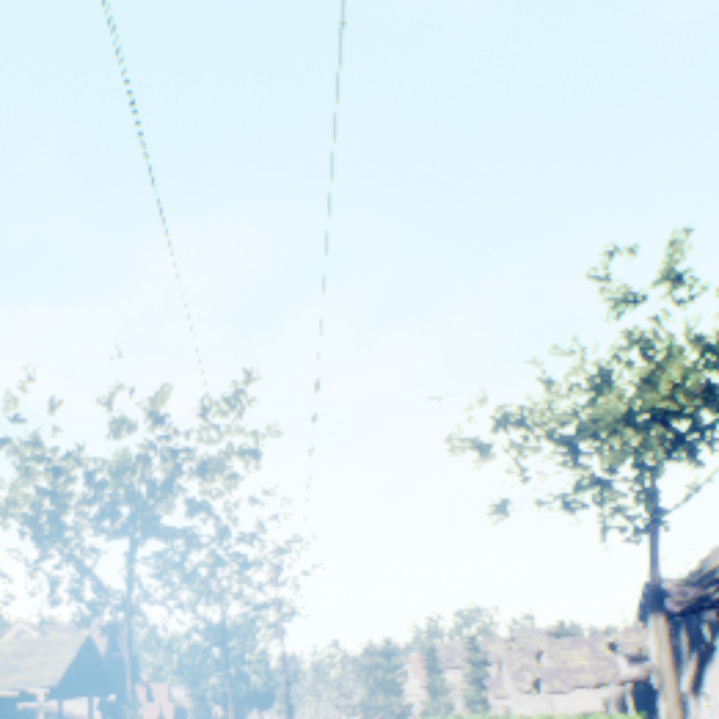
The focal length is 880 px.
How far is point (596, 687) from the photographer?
6669 cm

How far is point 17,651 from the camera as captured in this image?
28906 millimetres

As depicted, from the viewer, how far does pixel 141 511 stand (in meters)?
40.7

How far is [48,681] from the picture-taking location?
83.0 feet

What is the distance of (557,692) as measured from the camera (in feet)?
241

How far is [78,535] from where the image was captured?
43812mm

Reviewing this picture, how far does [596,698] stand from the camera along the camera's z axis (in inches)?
2898
